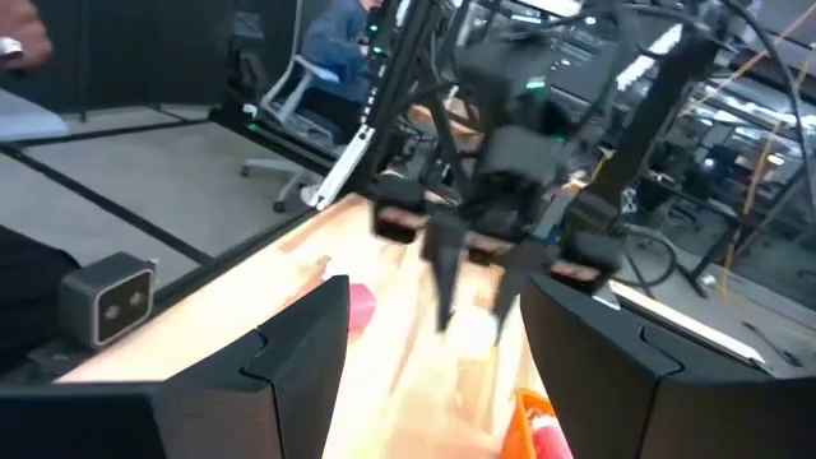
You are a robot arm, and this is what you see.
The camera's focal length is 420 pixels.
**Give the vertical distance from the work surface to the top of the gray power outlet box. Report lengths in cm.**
It reaches 5.2 centimetres.

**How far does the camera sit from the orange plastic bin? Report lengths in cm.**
Approximately 29.2 centimetres.

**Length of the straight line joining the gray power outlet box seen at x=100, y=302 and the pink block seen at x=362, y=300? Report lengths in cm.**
Looks like 19.8 centimetres.

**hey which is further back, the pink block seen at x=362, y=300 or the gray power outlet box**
The pink block is deeper.

